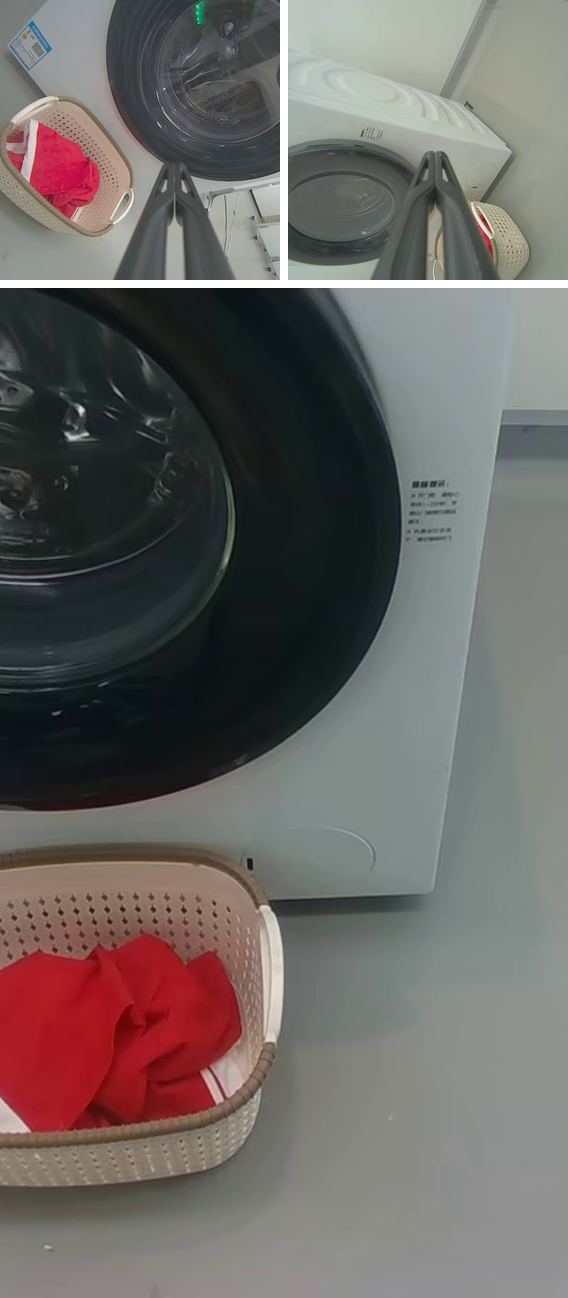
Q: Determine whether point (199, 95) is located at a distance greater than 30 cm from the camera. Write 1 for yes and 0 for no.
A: 1
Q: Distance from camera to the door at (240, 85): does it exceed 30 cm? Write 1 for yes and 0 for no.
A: 1
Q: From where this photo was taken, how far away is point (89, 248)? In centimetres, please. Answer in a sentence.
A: The camera sees point (89, 248) at a depth of 51.6 cm.
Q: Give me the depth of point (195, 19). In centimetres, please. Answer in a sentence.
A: The distance between the lens and point (195, 19) is 35.0 cm.
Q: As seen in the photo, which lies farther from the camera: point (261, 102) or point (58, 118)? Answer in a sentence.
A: Of point (261, 102) and point (58, 118), the one with the larger depth is point (58, 118).
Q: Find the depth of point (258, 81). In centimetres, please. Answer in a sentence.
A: The depth of point (258, 81) is 35.8 cm.
